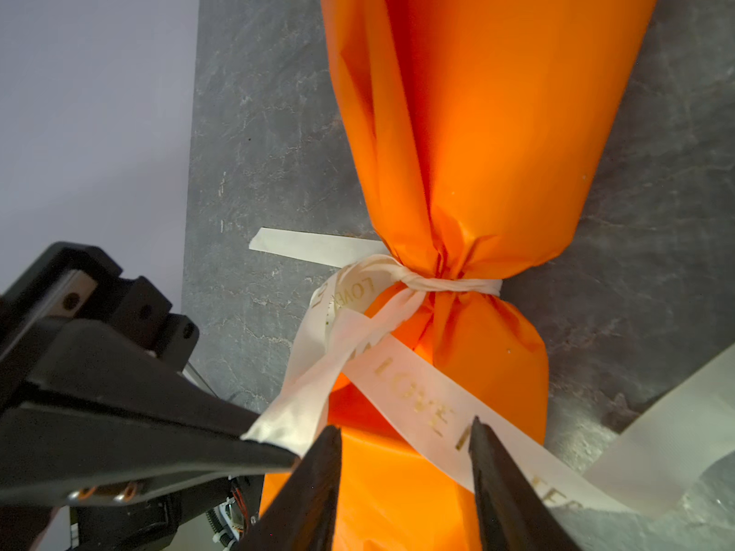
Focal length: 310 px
Operator: Which side of the orange paper seen at x=479, y=90 would you tap to send it away from the middle of the picture, right or left?
1. left
2. right
Robot: 1.
Operator: After turning this image 90 degrees to the right, is the orange paper seen at x=479, y=90 in the top or bottom half?
1. top
2. bottom
Robot: 2.
